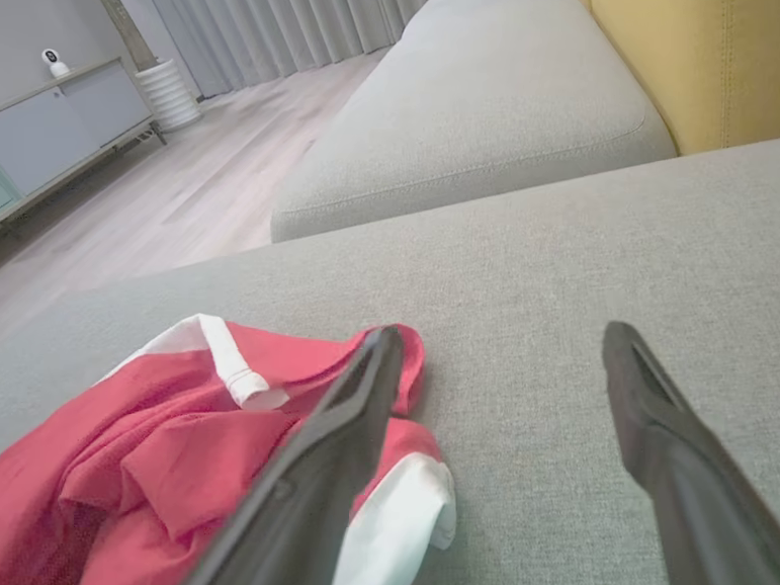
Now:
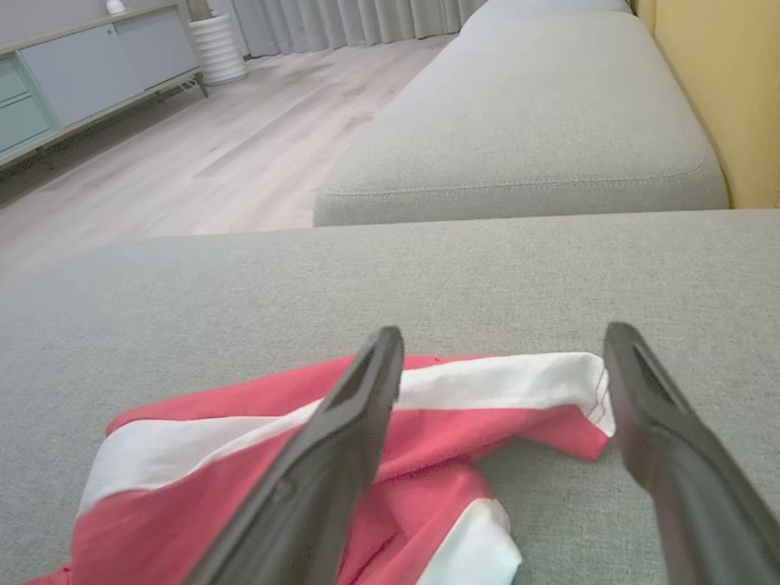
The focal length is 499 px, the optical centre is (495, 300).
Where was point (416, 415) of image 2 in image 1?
hidden
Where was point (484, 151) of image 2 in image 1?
[427, 144]
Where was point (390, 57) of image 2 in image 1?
[341, 75]
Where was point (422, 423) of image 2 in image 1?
hidden
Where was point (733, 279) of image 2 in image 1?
[670, 221]
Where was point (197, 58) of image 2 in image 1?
[149, 107]
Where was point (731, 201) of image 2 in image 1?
[678, 151]
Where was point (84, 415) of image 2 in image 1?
hidden
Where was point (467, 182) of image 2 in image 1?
[415, 178]
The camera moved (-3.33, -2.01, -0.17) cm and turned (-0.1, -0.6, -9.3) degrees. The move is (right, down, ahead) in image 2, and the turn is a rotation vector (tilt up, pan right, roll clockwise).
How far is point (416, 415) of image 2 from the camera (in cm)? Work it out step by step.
Match in image 1: hidden, so can't triangulate
Estimated depth ≈ 22.2 cm
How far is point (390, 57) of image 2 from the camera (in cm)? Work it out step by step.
Match in image 1: (341, 75)
Lens distortion: small
With the camera's turn undone = (341, 75) rotated by (0.1, 0.6, 9.3) degrees = (385, 53)
Parallax in x = 385 − 390 = -5 px, too small to triangulate
Estimated depth ≈ 315.7 cm
